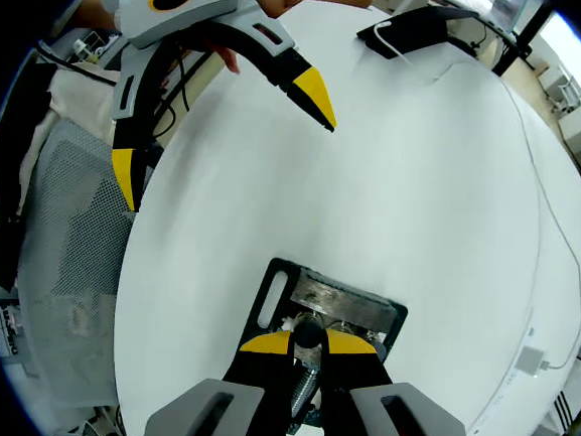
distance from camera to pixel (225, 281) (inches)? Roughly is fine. approx. 7 in
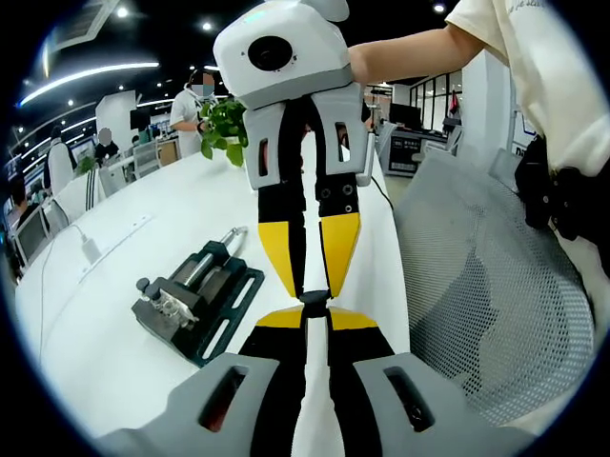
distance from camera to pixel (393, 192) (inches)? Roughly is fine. approx. 86 in
